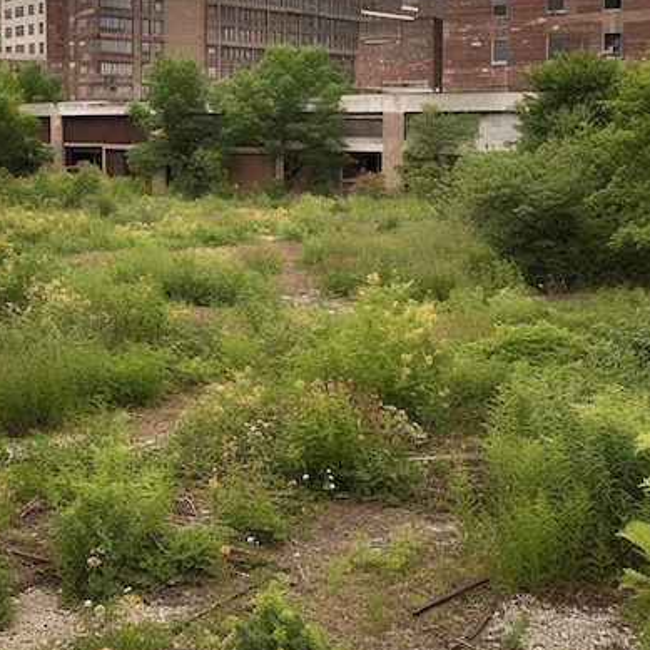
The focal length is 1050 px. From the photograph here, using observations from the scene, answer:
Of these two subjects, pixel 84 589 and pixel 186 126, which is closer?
pixel 84 589

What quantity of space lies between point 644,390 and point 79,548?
6224 millimetres

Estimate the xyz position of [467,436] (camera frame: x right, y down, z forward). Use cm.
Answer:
(160, 126, 1188)

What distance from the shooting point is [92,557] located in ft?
26.7

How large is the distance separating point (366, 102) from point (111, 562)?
133ft

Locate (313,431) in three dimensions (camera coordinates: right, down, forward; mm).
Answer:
(-121, 1091, 10684)

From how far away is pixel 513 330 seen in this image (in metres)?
14.2

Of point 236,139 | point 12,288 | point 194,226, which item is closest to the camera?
point 12,288

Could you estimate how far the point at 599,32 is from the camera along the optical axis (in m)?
52.6

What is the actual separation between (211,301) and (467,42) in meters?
39.8

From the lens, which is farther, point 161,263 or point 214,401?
point 161,263

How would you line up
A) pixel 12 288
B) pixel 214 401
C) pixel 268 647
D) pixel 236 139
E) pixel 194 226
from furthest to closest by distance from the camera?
pixel 236 139
pixel 194 226
pixel 12 288
pixel 214 401
pixel 268 647

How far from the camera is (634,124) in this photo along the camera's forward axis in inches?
823

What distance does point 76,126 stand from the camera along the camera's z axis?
58690mm

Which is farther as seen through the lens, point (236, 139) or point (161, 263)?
point (236, 139)

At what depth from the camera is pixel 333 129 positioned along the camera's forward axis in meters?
47.0

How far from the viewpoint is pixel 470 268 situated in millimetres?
22982

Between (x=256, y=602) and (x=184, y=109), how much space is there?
4459 cm

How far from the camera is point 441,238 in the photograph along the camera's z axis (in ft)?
85.0

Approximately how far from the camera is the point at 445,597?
26.8ft

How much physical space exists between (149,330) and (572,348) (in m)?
6.43

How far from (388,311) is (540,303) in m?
6.15

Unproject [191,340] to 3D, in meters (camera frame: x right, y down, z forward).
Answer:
(-2.07, 0.23, 16.10)
